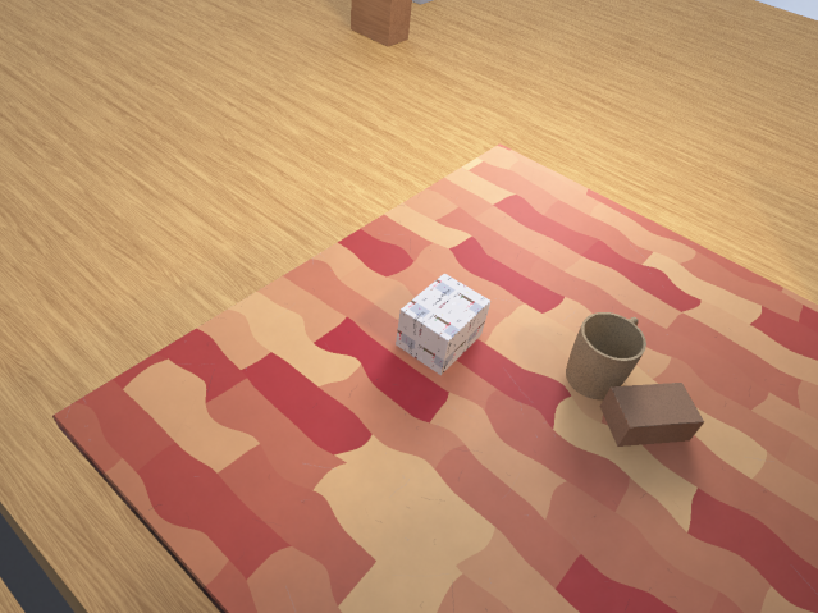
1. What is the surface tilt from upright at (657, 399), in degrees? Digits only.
90
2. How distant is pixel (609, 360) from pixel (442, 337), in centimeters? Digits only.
21
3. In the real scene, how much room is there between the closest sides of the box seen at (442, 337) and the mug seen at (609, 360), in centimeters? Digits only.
12
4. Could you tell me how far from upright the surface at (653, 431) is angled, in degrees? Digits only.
1
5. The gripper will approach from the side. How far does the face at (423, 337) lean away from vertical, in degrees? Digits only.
0
